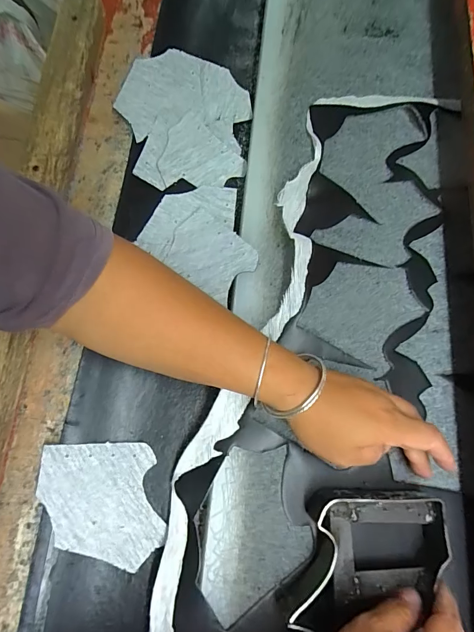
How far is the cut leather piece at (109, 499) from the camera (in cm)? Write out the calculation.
Endpoints: (50, 522), (164, 522)
True span ≈ 10.4 cm
Apparent span = 164 − 50 = 114 px
Focal length ≈ 360 px
Distance = focal length × true span ÷ apparent span = 360 × 10.4 ÷ 114 = 32.8 cm
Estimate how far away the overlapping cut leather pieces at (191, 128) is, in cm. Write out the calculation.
Endpoints: (169, 49), (168, 188)
True span ≈ 16.8 cm
Apparent span = √((169 − 168)² + (188 − 49)²) = 139 px
Distance = focal length × true span ÷ apparent span = 360 × 16.8 ÷ 139 = 43.5 cm
